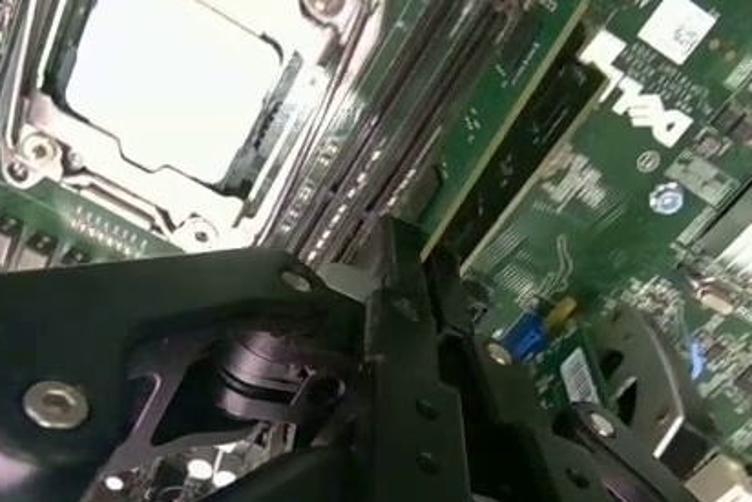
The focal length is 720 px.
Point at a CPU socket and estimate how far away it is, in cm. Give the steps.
Pixel: (194, 41)
Opposite edges: (20, 13), (341, 106)
Apparent size = √((341 - 20)² + (106 - 13)²) = 334 px
Physical size ≈ 7.9 cm
Distance = focal length · physical size / apparent size = 720 · 7.9 / 334 = 17.0 cm
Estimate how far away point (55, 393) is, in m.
0.072
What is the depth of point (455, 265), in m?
0.153
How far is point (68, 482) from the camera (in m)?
0.068
